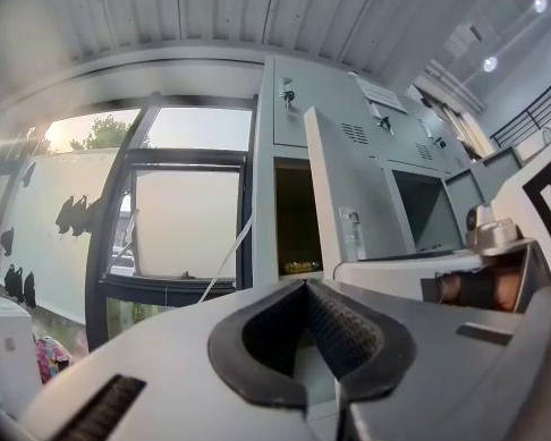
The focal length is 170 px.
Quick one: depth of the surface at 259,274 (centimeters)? 24.0cm
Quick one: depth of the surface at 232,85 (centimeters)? 117.5cm
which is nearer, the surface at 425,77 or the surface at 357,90 The surface at 357,90
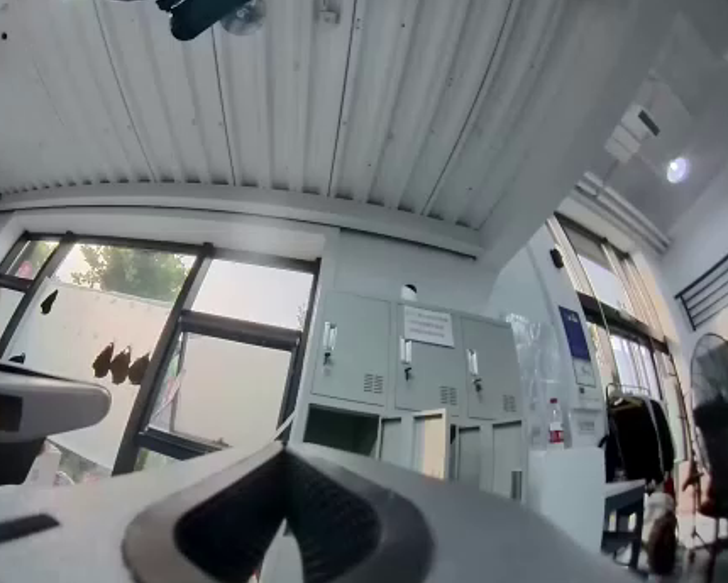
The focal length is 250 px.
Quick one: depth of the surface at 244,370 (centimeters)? 148.8cm
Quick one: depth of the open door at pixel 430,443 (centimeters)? 62.1cm
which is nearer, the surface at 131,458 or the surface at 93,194 The surface at 131,458
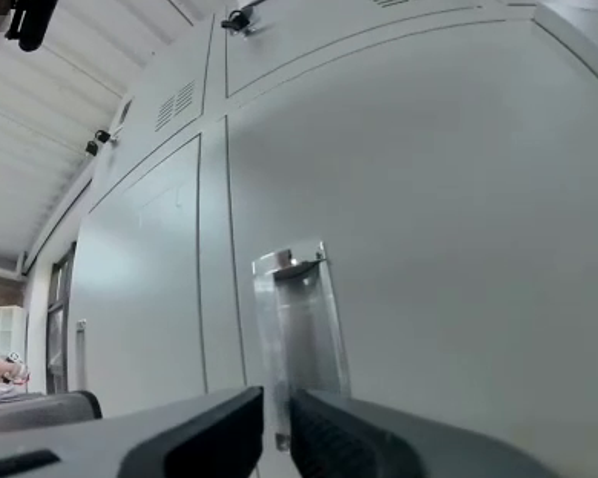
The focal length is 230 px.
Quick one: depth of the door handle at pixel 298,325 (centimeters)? 11.7cm
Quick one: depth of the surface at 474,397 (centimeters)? 6.8cm
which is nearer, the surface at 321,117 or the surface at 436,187 The surface at 436,187
